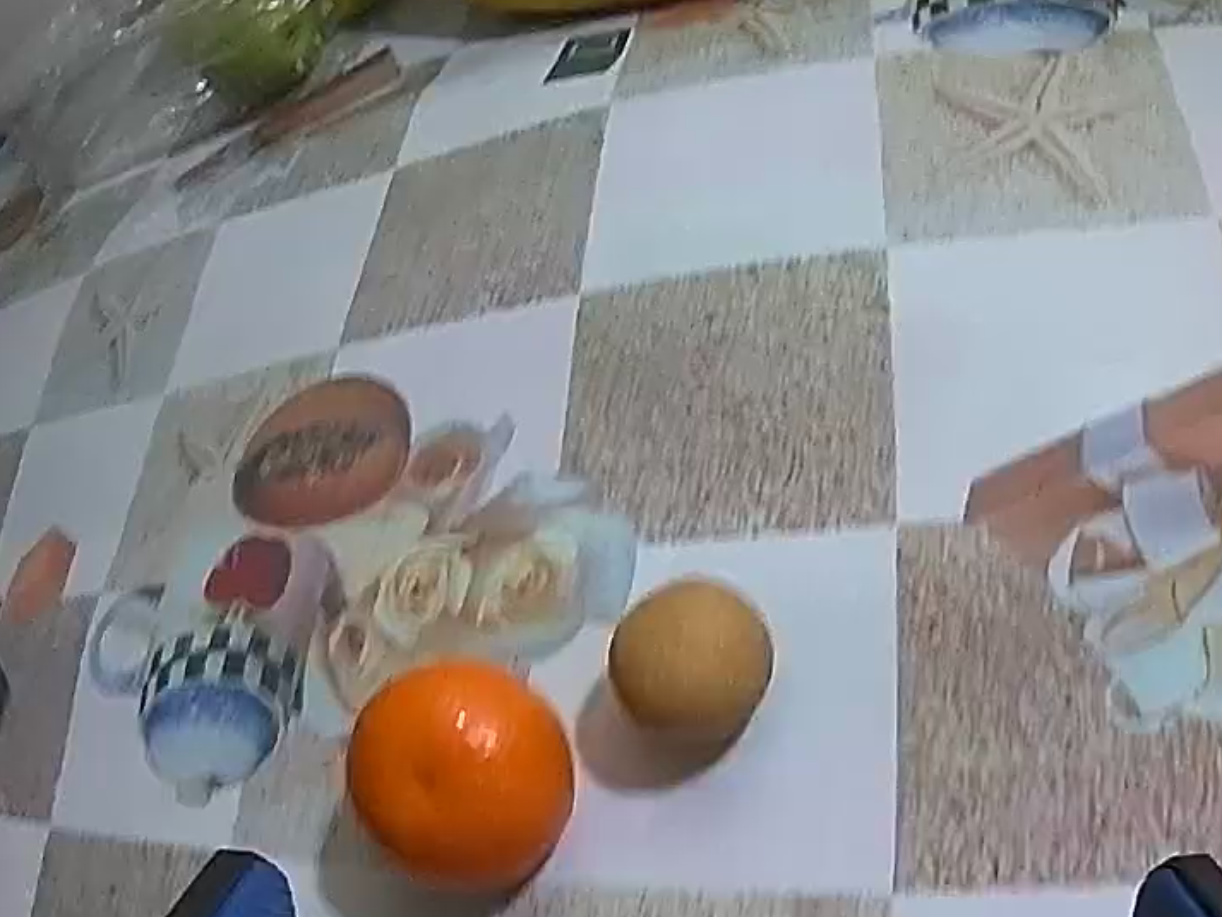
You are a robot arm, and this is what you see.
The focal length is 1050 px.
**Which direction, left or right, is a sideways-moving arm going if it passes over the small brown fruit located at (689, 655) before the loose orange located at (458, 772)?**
Left.

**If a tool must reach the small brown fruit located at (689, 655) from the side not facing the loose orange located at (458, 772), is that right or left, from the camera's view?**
Right.

